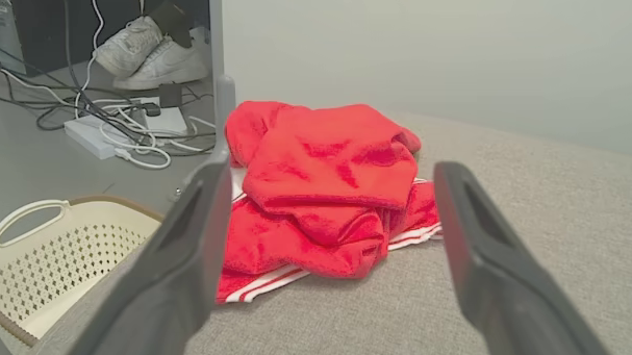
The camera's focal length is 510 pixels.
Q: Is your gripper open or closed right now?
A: It is open.
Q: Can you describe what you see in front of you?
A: A crumpled red garment with white striped trim lies on a grey fabric surface between my gripper's fingers, with a cream basket, white shoes, and a tangle of cables and a power strip off to the left.
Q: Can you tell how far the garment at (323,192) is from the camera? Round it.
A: Approximately 14 inches
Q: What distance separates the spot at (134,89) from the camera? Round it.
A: Approximately 61 inches
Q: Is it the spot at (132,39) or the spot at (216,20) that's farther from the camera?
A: The spot at (132,39)
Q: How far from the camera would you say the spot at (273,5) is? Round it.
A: Approximately 36 inches
